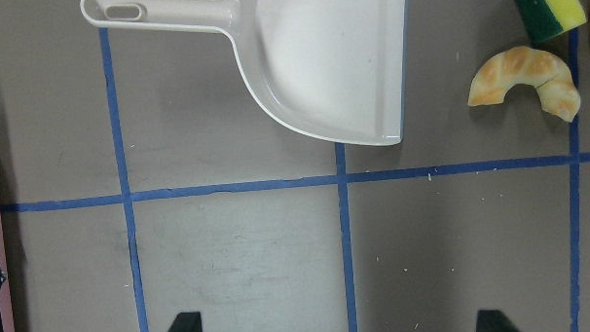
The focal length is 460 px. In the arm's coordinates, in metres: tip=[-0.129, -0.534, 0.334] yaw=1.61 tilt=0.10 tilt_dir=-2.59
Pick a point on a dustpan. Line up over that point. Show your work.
Dustpan: pixel (316, 37)
Where the gripper would land: (339, 202)
Gap right in the picture ≈ -0.022 m
Gap up in the picture ≈ 0.170 m
Picture right, in the arm's axes = (cos(yaw), sin(yaw)) = (cos(1.61), sin(1.61)) = (-0.039, 0.999)
Picture up, in the arm's axes = (-sin(yaw), cos(yaw)) = (-0.999, -0.039)
Move = gap right × picture right + gap up × picture up = -0.022 × (-0.039, 0.999) + 0.170 × (-0.999, -0.039) = (-0.169, -0.029) m
Target = tip + move = (-0.129, -0.534) + (-0.169, -0.029) = (-0.298, -0.563) m
Length of the move = √((-0.169)² + (-0.029)²) = 0.171 m
Lined up already (within 0.02 m)? 0.171 ≥ 0.02, so no
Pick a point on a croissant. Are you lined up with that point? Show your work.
Croissant: pixel (520, 64)
Where the gripper would land: (339, 202)
Gap right in the picture ≈ 0.171 m
Gap up in the picture ≈ 0.134 m
Picture right, in the arm's axes = (cos(yaw), sin(yaw)) = (cos(1.61), sin(1.61)) = (-0.039, 0.999)
Picture up, in the arm's axes = (-sin(yaw), cos(yaw)) = (-0.999, -0.039)
Move = gap right × picture right + gap up × picture up = 0.171 × (-0.039, 0.999) + 0.134 × (-0.999, -0.039) = (-0.141, 0.166) m
Target = tip + move = (-0.129, -0.534) + (-0.141, 0.166) = (-0.270, -0.368) m
Length of the move = √((-0.141)² + 0.166²) = 0.218 m
Lined up (within 0.02 m)? 0.218 ≥ 0.02, so no
